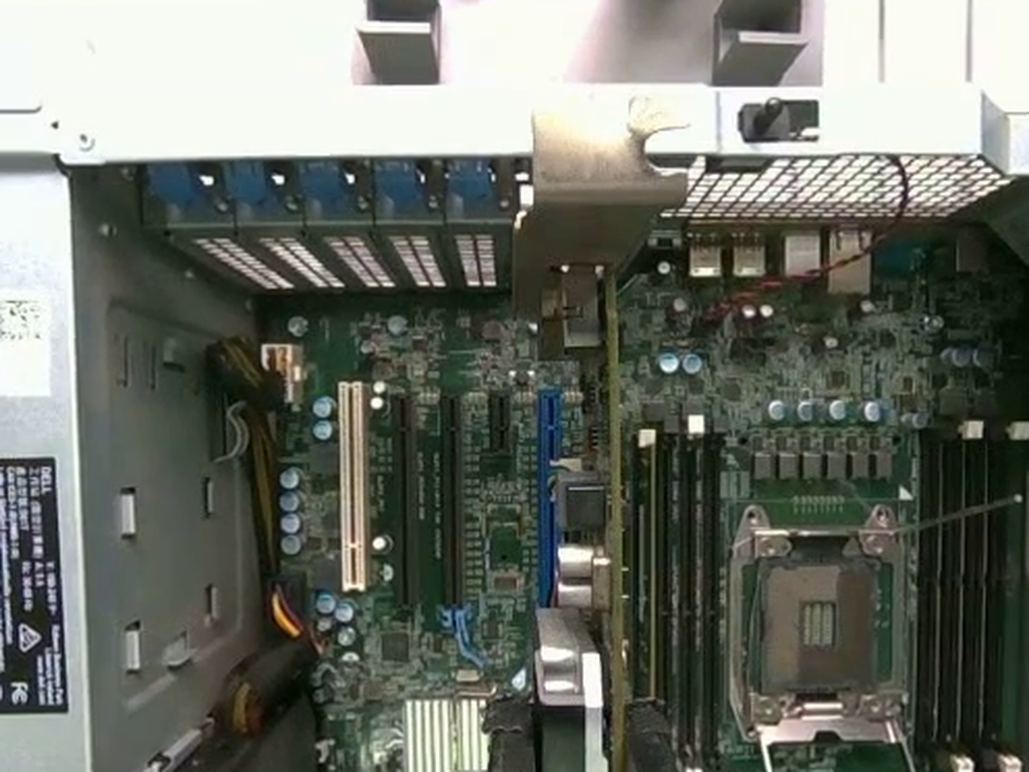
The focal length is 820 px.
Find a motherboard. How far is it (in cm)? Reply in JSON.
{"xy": [808, 418], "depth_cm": 34.5}
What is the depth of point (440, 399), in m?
0.343
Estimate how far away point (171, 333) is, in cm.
25.8
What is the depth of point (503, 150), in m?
0.195
